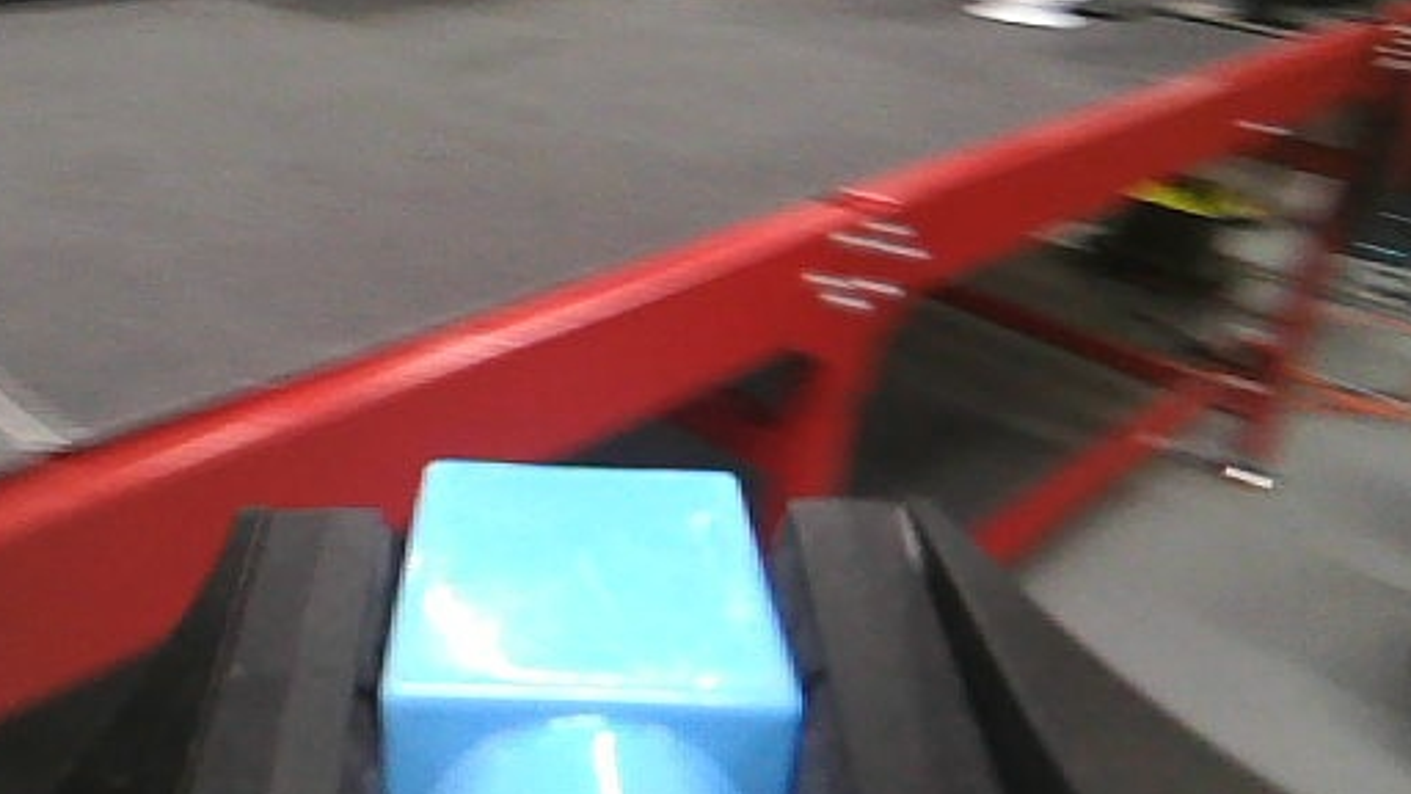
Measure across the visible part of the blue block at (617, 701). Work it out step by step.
True size ~ 2.9 cm
Endpoints: (381, 701), (800, 701)
Size in pixels = 800 - 381 = 419 px
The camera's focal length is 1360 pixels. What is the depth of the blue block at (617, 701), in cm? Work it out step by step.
Distance = focal length * true size / size in pixels = 1360 * 2.9 / 419 = 9.4 cm
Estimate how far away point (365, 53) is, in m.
1.35
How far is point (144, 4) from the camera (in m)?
1.47
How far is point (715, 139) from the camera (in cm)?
118.2
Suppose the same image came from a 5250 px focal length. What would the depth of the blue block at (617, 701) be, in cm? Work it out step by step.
Distance = focal length * true size / size in pixels = 5250 * 2.9 / 419 = 36.3 cm
